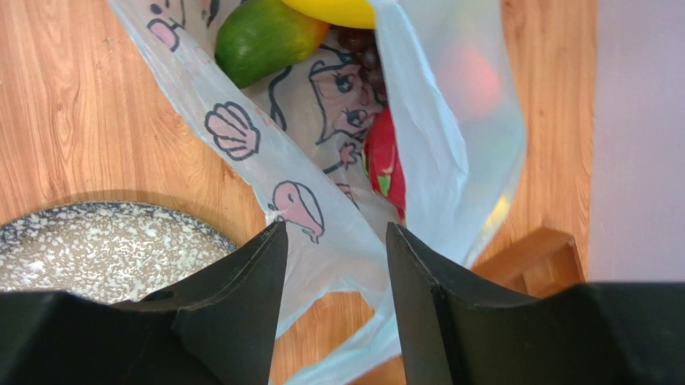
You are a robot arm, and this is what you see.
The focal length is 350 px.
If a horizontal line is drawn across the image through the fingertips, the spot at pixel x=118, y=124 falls above it.
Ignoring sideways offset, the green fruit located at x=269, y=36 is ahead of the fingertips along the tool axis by 193 millimeters.
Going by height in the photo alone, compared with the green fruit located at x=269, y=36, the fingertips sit lower.
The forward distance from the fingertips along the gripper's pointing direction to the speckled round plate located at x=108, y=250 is 71 millimeters.
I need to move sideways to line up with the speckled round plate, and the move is 204 millimeters left.
